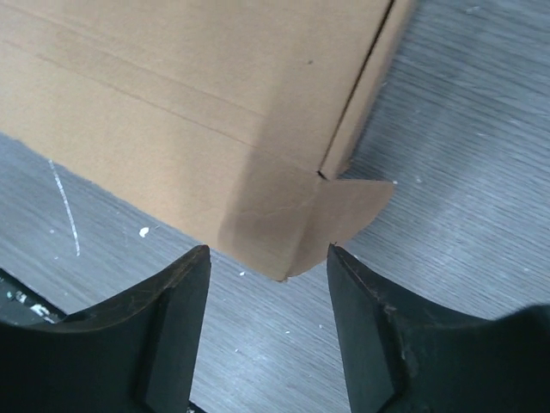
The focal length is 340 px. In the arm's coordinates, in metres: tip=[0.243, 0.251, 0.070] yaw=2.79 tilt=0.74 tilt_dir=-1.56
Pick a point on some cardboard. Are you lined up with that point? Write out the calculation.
Cardboard: at (216, 114)
Spot straight below the gripper: (265, 250)
Error right in the image ≈ -0.018 m
Error up in the image ≈ 0.058 m
Image right, in the arm's axes = (cos(yaw), sin(yaw)) = (cos(2.79), sin(2.79)) = (-0.939, 0.344)
Image up, in the arm's axes = (-sin(yaw), cos(yaw)) = (-0.344, -0.939)
Move = error right × image right + error up × image up = -0.018 × (-0.939, 0.344) + 0.058 × (-0.344, -0.939) = (-0.003, -0.061) m
New position = tip + move = (0.243, 0.251) + (-0.003, -0.061) = (0.240, 0.190) m
Distance to move = √((-0.003)² + (-0.061)²) = 0.061 m
Lined up (within 0.02 m)? 0.061 ≥ 0.02, so no
